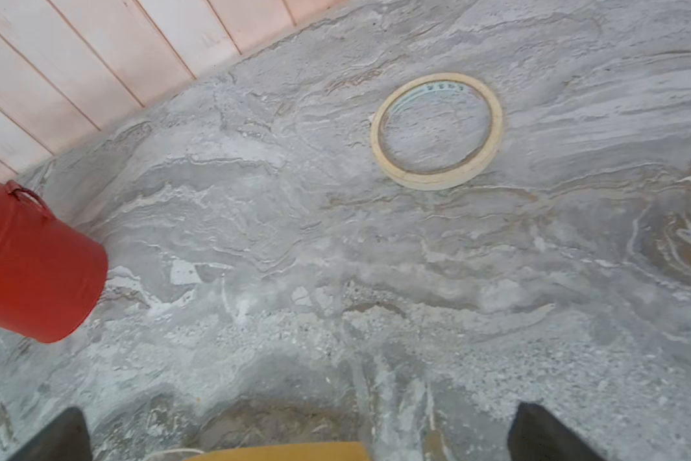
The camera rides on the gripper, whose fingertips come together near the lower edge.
**Question:** From the tips of the fingers, how far forward along the approach axis is the tape roll at pixel [433, 181]?
**Answer:** The axial distance from the jaws to the tape roll at pixel [433, 181] is 8.3 inches.

**Question:** am I lined up on the tape roll at pixel [433, 181] to within 2 inches
Answer yes or no.
**Answer:** No.

